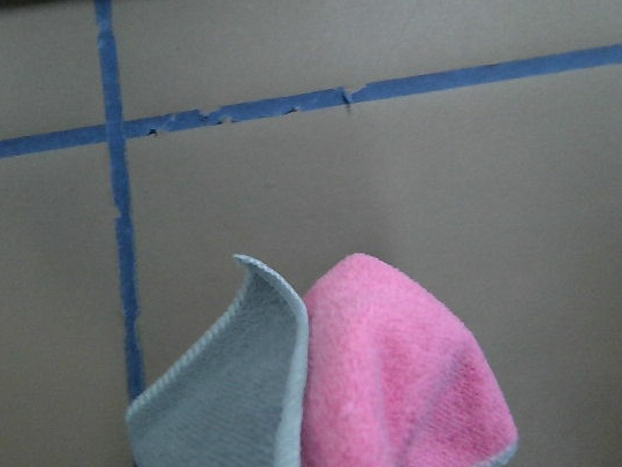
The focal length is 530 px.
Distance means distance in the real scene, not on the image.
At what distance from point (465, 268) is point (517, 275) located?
0.03 m

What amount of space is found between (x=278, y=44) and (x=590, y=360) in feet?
0.75

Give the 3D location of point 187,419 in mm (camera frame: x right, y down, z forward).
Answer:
(-52, 77, 222)

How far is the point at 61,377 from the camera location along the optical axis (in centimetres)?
27.6

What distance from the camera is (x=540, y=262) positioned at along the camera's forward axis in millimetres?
274

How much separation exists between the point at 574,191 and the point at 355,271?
0.14 metres

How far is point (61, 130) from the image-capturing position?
11.32 inches

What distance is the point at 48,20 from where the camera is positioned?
29.3 centimetres

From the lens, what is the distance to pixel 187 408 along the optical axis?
22.5 cm

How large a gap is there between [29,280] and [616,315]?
0.996 ft

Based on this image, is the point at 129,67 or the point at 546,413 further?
the point at 129,67

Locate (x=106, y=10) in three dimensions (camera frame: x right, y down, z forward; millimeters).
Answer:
(-114, -124, 293)

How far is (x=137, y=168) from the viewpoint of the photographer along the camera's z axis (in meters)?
0.28

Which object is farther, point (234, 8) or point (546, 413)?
point (234, 8)

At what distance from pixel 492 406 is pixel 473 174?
11.7cm

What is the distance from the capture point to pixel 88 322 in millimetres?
278

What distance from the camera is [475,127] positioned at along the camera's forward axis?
0.28 m

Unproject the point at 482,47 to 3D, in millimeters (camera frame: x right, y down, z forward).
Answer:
(91, -99, 284)

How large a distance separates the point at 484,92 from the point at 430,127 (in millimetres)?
34

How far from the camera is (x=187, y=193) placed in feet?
0.93
